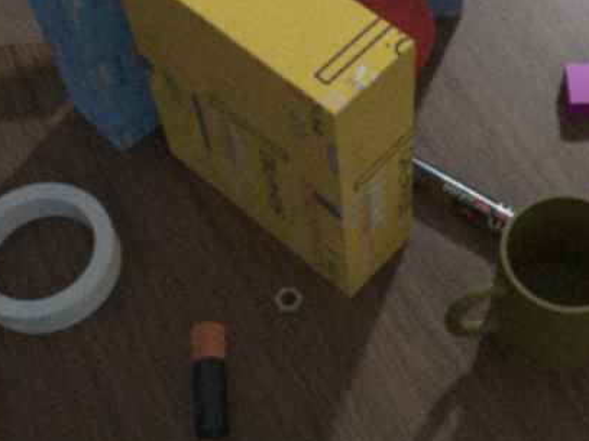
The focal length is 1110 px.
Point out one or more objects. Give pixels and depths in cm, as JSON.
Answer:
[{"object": "battery", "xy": [210, 380], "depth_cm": 69.1}, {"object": "nut", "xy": [288, 294], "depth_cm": 73.3}]

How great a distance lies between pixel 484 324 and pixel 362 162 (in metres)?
0.148

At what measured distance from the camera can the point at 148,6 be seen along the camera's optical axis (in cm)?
63.0

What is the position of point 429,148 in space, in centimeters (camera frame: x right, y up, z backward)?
(9.5, 5.1, -78.4)

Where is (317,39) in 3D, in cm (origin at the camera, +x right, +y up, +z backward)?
(1.2, 9.3, -57.1)

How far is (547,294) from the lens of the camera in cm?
71.8

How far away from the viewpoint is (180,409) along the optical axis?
705 millimetres

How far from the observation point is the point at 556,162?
2.527 feet

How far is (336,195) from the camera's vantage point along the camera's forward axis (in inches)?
24.47

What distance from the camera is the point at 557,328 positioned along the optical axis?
64.0 centimetres

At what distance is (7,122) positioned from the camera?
0.823m

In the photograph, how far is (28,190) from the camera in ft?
2.508
